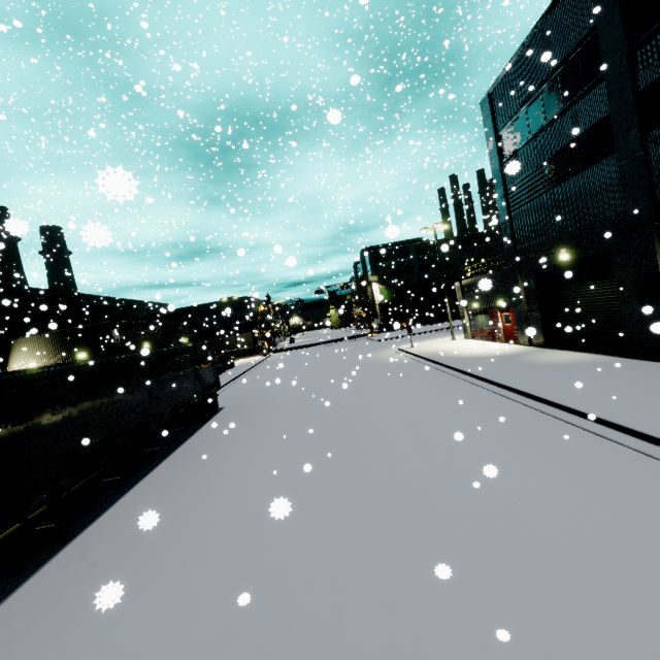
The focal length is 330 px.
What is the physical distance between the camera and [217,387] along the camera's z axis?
18.7 m

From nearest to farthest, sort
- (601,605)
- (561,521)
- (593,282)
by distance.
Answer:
(601,605) < (561,521) < (593,282)

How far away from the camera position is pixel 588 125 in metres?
13.3

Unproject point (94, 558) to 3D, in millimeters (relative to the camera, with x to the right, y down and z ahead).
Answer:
(-4778, 4632, 6691)

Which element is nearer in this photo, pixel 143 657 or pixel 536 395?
pixel 143 657

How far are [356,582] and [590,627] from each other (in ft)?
9.24

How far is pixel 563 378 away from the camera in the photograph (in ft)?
39.5

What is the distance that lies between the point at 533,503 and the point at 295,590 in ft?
14.3

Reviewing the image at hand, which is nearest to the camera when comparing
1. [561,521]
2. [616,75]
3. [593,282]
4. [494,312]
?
[561,521]

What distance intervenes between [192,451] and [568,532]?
1155cm

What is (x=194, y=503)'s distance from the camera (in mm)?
8219

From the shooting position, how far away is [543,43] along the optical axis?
14.7m

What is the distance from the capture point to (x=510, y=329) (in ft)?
70.9

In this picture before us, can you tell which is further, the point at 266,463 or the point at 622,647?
the point at 266,463

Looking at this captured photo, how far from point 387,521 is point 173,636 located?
3.67 metres

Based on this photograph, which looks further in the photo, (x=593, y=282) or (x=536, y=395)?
(x=593, y=282)

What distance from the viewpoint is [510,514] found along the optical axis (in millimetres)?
5758

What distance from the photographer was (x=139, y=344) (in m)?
27.8

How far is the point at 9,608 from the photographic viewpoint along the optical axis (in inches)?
223

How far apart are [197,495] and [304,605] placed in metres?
5.10

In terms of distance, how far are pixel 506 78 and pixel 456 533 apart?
2184cm

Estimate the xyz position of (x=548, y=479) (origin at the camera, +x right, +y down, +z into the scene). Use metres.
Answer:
(4.34, 2.97, 6.57)

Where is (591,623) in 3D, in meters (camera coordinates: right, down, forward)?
(2.94, 3.29, 3.71)
